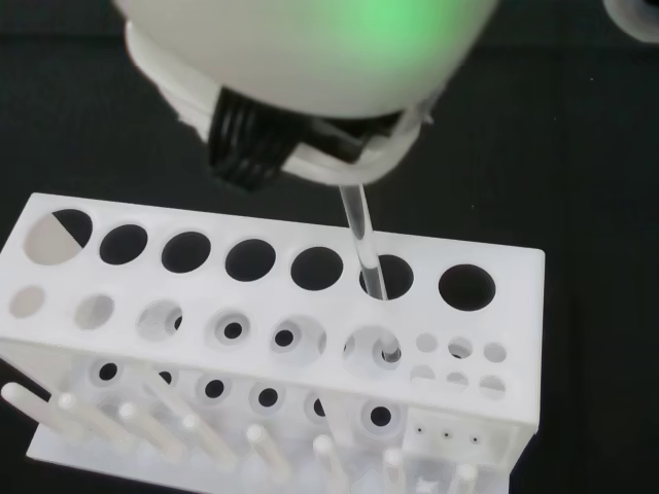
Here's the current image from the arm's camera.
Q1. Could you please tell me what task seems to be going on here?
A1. A clear, slender tube seems to be being put into or taken out of a hole in a white rack.

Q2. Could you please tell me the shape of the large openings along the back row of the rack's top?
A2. The large openings are round.

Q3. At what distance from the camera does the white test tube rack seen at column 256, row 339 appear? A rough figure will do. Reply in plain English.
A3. The camera sees the white test tube rack seen at column 256, row 339 at a depth of 24 cm.

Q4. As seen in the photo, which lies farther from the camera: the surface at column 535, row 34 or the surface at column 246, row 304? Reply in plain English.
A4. Between the surface at column 535, row 34 and the surface at column 246, row 304, the object deeper in the scene is the surface at column 535, row 34.

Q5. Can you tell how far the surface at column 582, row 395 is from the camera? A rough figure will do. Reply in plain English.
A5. In this image, the depth of the surface at column 582, row 395 is roughly 31 cm.

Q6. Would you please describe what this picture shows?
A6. A white plastic test tube rack with holes and pegs stands against a dark background, while a clear, slender tube extends from beneath a white device with a green glow down to one of the rack's holes.

